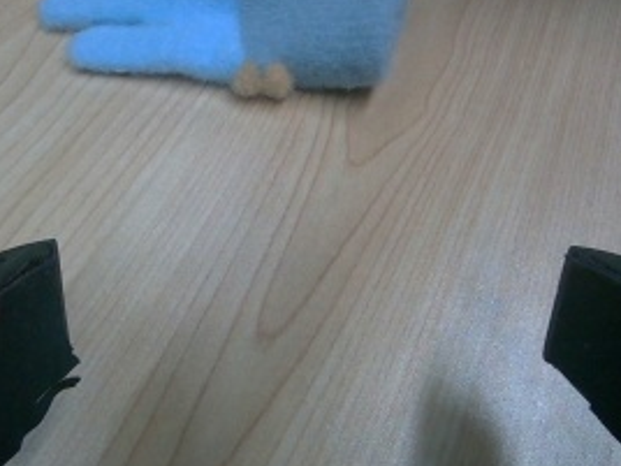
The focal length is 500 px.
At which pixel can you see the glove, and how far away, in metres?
(232, 22), 0.156 metres

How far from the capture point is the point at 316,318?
0.119m

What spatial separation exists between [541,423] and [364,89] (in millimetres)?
107

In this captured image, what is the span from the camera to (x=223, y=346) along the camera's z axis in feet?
0.371

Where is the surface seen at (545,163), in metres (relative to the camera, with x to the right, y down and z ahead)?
(0.067, -0.020, 0.153)

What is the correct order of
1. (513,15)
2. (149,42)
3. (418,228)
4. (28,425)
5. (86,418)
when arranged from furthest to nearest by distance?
(513,15), (149,42), (418,228), (86,418), (28,425)

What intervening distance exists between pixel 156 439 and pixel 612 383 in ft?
0.272

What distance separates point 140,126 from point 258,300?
0.226 feet

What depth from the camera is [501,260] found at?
0.133 metres

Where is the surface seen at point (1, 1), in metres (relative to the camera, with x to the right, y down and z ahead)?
(-0.117, -0.088, 0.180)

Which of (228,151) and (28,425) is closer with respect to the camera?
(28,425)

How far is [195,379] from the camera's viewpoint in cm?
10.9

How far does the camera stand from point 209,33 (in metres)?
0.154

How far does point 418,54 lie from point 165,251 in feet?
0.363

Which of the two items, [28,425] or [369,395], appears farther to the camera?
[369,395]

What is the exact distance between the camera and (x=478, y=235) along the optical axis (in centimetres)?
13.6

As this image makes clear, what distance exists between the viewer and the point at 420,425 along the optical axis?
0.352ft

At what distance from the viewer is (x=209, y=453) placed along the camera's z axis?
0.101 metres
